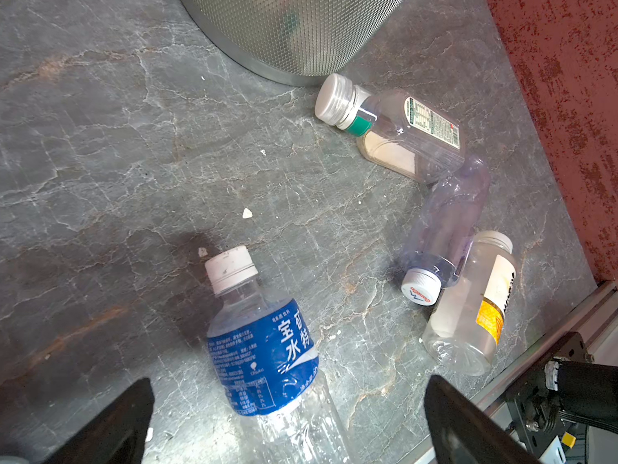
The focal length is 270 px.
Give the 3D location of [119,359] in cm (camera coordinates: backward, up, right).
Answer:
(-16.7, -7.7, -12.2)

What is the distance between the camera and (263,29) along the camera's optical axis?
0.760ft

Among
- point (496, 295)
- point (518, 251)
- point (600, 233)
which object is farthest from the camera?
point (600, 233)

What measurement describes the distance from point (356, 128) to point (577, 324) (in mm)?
464

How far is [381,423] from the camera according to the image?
0.822 ft

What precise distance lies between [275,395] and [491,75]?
604 mm

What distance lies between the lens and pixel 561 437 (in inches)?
14.53

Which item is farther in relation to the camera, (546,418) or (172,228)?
(546,418)

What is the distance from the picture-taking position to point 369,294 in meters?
0.28

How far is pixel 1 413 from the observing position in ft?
0.45

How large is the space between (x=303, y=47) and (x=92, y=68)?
16.9 cm

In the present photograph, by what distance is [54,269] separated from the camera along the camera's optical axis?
16.1cm

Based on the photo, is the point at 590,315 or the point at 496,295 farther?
the point at 590,315

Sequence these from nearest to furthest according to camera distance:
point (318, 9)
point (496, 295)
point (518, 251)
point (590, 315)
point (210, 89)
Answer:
1. point (318, 9)
2. point (210, 89)
3. point (496, 295)
4. point (518, 251)
5. point (590, 315)

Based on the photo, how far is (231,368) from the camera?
0.508 feet

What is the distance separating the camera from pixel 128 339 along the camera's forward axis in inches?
6.78

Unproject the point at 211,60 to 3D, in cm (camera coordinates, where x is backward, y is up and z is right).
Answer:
(-24.9, 14.8, -9.1)

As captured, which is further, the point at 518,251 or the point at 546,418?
the point at 518,251

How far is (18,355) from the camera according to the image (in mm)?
145

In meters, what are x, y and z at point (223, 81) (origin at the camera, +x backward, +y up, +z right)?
(-0.250, 0.130, -0.080)

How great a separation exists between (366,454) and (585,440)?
359 mm

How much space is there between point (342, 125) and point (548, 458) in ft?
1.42

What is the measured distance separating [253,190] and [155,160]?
3.17 inches
